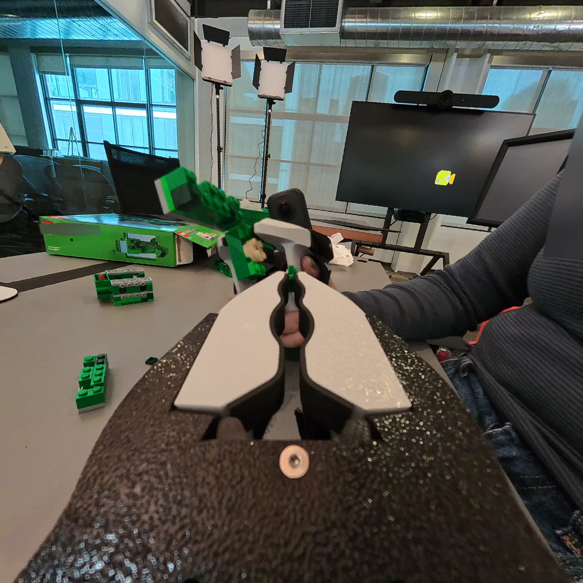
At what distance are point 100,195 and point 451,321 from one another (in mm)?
3981

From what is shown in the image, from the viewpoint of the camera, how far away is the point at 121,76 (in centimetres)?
399.1

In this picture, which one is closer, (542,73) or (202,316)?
(202,316)

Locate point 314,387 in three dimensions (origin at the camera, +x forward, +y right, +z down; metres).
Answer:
(0.069, 0.006, 0.027)

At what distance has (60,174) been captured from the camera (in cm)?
288.8

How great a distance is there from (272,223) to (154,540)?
152 mm

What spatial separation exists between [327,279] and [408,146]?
9.814ft

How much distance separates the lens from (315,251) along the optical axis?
21.0cm

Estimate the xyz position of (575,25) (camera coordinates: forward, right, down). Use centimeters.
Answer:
(242.0, 281.0, -263.0)

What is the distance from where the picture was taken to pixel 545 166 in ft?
2.655

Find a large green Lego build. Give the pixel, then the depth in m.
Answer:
[208, 202], 0.116 m

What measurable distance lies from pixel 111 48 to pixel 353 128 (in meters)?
4.044

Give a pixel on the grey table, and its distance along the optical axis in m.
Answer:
[47,331], 0.265 m

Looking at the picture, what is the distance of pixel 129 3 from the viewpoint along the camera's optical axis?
2565 millimetres

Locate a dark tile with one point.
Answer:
[151,360]

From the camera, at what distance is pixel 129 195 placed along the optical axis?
1237 millimetres

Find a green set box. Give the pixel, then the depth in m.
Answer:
[110,240], 0.498 m

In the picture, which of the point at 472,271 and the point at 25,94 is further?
the point at 25,94

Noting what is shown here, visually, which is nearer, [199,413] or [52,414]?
[199,413]

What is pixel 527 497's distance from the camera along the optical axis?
0.584 ft

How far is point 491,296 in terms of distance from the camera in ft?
1.072
